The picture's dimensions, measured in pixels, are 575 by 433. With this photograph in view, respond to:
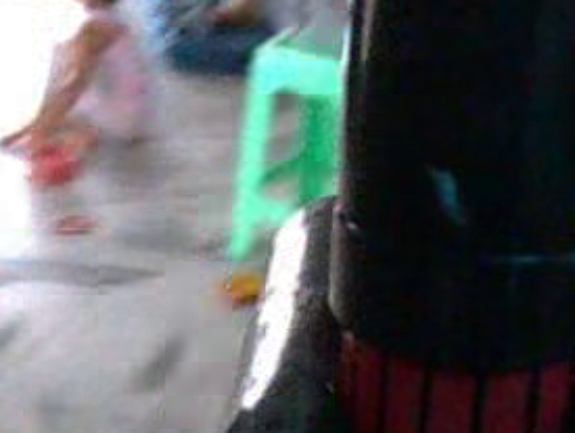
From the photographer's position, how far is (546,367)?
0.064 m

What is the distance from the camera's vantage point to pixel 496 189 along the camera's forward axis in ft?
0.196

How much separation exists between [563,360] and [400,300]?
0.56 inches

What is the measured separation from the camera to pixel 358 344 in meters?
0.068

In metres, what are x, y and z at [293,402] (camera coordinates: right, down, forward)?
(0.001, 0.016, 0.071)

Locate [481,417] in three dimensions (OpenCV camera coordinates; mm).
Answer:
(15, 16, 65)

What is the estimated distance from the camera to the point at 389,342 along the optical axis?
6.6 centimetres

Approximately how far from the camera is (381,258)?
0.064 m

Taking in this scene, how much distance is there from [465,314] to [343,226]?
0.039 feet

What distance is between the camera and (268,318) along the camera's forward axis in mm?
81

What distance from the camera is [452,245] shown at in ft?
0.201

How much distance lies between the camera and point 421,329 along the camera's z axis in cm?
6.4
